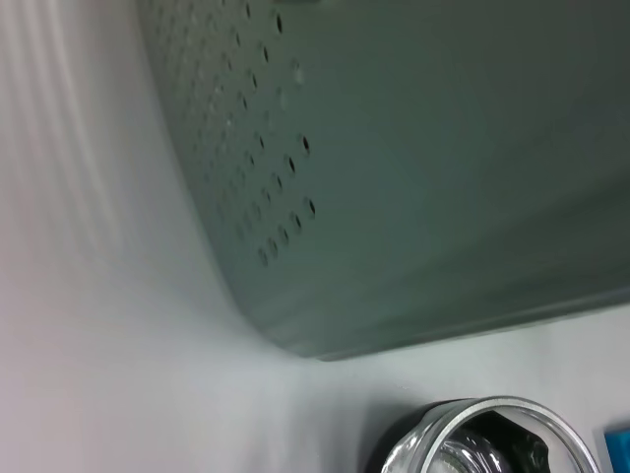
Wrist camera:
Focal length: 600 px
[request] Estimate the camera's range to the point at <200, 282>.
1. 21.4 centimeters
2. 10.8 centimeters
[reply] 1
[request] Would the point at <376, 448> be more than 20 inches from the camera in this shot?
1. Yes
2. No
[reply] 2
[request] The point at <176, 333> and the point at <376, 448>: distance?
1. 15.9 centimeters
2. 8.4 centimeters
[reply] 2
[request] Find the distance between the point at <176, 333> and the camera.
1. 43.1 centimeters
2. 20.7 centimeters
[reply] 2
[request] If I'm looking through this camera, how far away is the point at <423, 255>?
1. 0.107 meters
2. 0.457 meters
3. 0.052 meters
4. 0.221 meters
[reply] 1
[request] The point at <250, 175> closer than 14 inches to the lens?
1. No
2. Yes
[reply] 2
